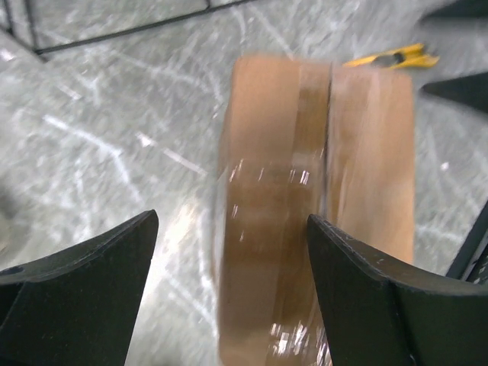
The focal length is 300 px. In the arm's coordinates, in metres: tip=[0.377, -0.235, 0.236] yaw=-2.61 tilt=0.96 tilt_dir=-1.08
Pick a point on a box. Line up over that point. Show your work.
Box: at (317, 137)
Where the gripper would land: (231, 220)
Offset right in the picture ~ 0.044 m
Offset up in the picture ~ 0.044 m
Picture right, in the arm's axes = (cos(yaw), sin(yaw)) = (cos(-2.61), sin(-2.61)) = (-0.862, -0.507)
Picture up, in the arm's axes = (-sin(yaw), cos(yaw)) = (0.507, -0.862)
Move = offset right * picture right + offset up * picture up = 0.044 * (-0.862, -0.507) + 0.044 * (0.507, -0.862) = (-0.016, -0.060) m
Target = tip + move = (0.377, -0.235) + (-0.016, -0.060) = (0.361, -0.295) m
Length of the move = sqrt((-0.016)**2 + (-0.060)**2) = 0.062 m
Lined up already (within 0.02 m)? 0.062 >= 0.02, so no
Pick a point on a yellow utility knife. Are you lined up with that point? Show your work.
Yellow utility knife: at (410, 56)
Where the gripper would land: (231, 220)
Offset right in the picture ~ 0.231 m
Offset up in the picture ~ 0.202 m
Picture right, in the arm's axes = (cos(yaw), sin(yaw)) = (cos(-2.61), sin(-2.61)) = (-0.862, -0.507)
Picture up, in the arm's axes = (-sin(yaw), cos(yaw)) = (0.507, -0.862)
Move = offset right * picture right + offset up * picture up = 0.231 * (-0.862, -0.507) + 0.202 * (0.507, -0.862) = (-0.097, -0.291) m
Target = tip + move = (0.377, -0.235) + (-0.097, -0.291) = (0.280, -0.526) m
Length of the move = sqrt((-0.097)**2 + (-0.291)**2) = 0.307 m
Lined up (within 0.02 m)? 0.307 >= 0.02, so no
